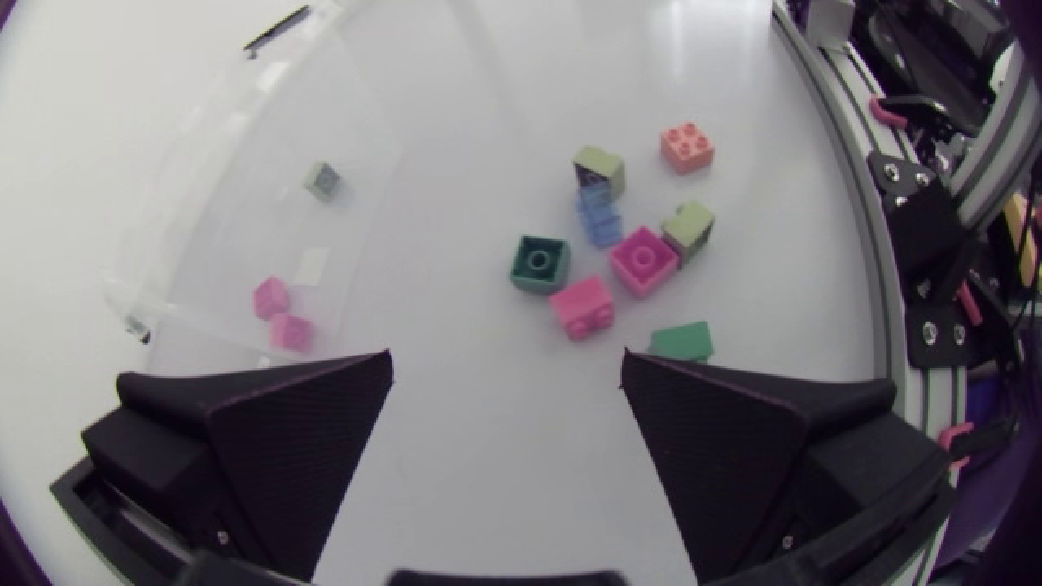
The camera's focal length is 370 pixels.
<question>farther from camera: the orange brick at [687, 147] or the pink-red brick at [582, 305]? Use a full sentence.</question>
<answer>When the orange brick at [687, 147] and the pink-red brick at [582, 305] are compared by camera distance, the farther is the orange brick.</answer>
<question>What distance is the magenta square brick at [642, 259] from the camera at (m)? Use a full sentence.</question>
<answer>The estimated depth of the magenta square brick at [642, 259] from the camera is 0.218 metres.</answer>
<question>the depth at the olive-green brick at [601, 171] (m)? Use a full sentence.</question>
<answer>The depth of the olive-green brick at [601, 171] is 0.237 metres.</answer>
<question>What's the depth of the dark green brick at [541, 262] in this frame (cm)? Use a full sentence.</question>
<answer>The range from the camera to the dark green brick at [541, 262] is 24.2 centimetres.</answer>
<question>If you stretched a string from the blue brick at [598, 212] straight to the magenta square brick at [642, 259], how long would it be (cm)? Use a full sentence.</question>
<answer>Between the blue brick at [598, 212] and the magenta square brick at [642, 259], the distance is 4.0 centimetres.</answer>
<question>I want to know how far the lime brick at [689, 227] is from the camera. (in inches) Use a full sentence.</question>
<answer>The lime brick at [689, 227] lies at roughly 7.9 inches from the camera.</answer>
